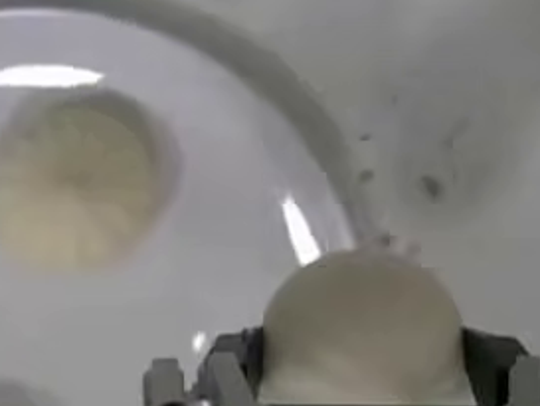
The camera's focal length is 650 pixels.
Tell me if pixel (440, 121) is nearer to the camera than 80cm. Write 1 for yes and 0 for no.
1
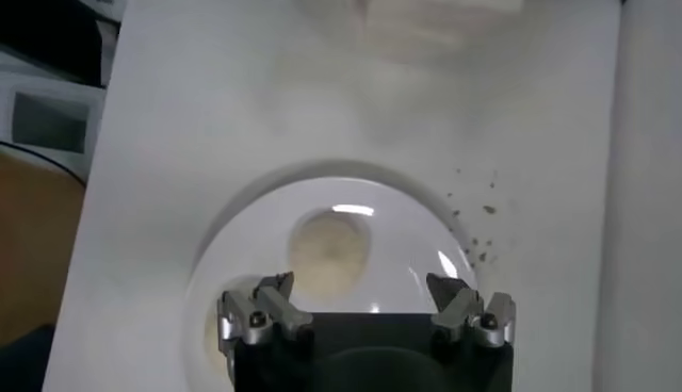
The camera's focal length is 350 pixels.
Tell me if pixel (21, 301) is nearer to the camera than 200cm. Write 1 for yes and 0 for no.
1
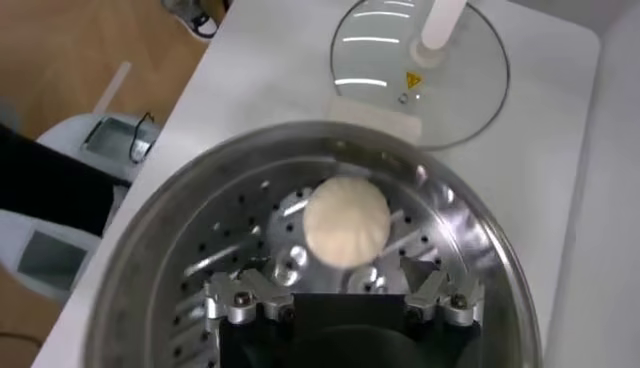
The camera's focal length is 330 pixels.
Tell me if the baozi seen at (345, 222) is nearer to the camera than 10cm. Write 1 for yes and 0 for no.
0
